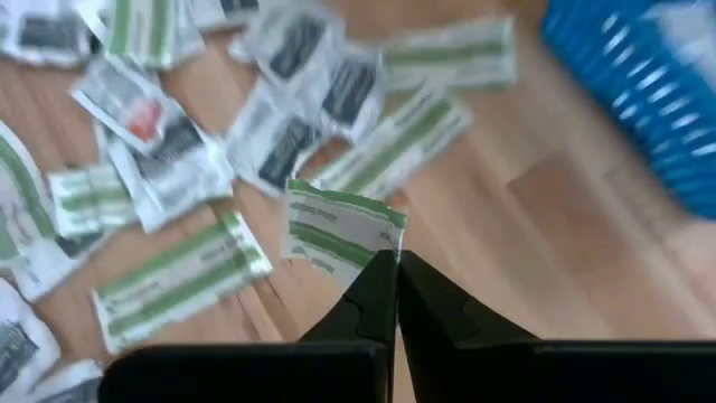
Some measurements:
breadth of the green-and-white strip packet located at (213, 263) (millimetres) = 34
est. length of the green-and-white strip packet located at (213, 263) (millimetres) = 85
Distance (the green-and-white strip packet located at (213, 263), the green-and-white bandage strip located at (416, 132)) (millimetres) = 121
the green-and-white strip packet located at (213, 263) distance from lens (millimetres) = 177
